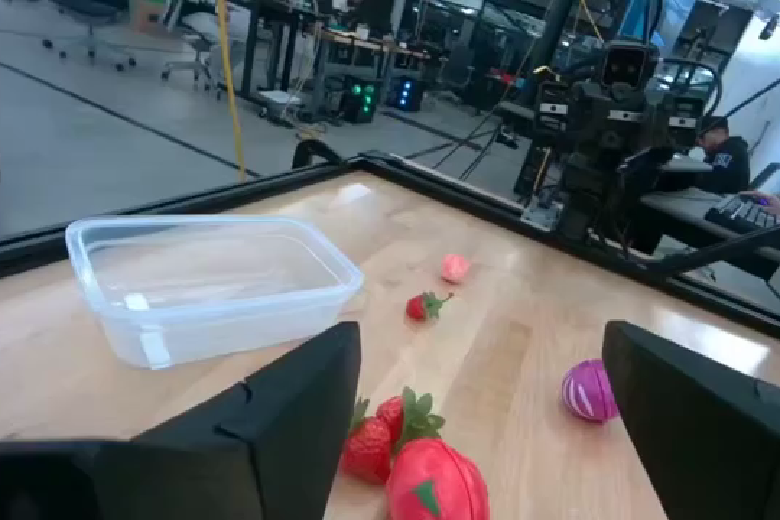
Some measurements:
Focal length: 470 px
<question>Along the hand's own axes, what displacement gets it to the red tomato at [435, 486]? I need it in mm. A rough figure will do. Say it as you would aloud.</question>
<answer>left by fourteen millimetres / down by one hundred sixteen millimetres / forward by seventy-three millimetres</answer>
